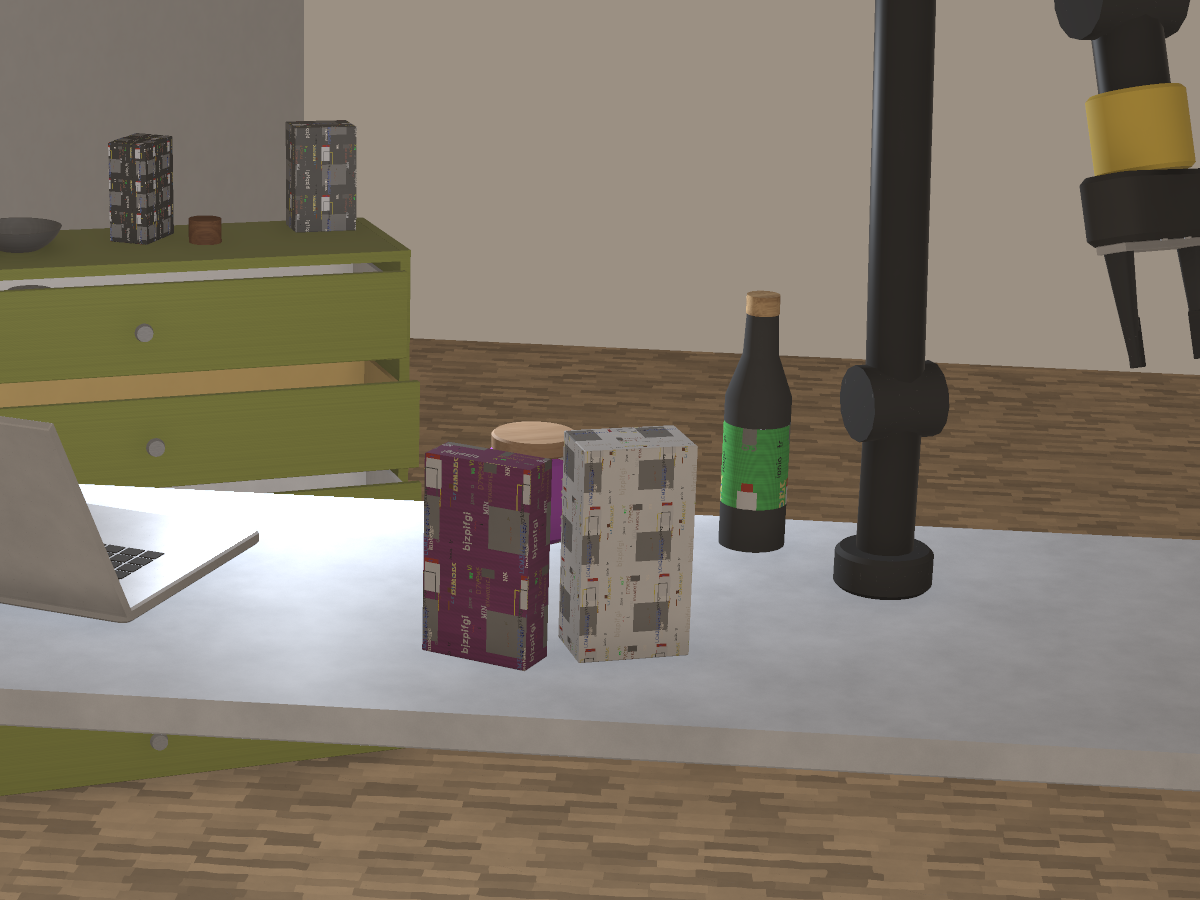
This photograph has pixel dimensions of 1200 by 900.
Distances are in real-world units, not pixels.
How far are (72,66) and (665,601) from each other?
456.4 cm

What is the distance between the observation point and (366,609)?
7.092ft

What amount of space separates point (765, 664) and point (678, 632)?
0.242 feet

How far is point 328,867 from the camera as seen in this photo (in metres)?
3.735

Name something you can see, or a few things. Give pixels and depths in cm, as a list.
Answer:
- bottle (756,436): 230.7 cm

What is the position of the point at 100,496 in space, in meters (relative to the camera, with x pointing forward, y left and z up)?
(2.436, 0.468, -0.044)

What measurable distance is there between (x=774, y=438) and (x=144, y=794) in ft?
6.329

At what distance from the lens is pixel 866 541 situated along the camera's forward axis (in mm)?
2234

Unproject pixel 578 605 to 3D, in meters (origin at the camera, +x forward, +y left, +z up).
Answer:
(2.048, 0.017, -0.122)

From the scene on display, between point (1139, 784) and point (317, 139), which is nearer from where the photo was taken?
point (1139, 784)

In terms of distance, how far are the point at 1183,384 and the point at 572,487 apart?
15.642 ft

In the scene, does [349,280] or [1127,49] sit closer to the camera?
[1127,49]

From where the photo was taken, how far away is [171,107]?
6.726 m

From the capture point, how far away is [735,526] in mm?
2335

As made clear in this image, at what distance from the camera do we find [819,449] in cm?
589.6

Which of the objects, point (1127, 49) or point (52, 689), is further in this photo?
point (52, 689)

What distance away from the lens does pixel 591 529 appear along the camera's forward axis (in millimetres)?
2028

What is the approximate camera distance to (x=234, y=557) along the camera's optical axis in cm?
227.8
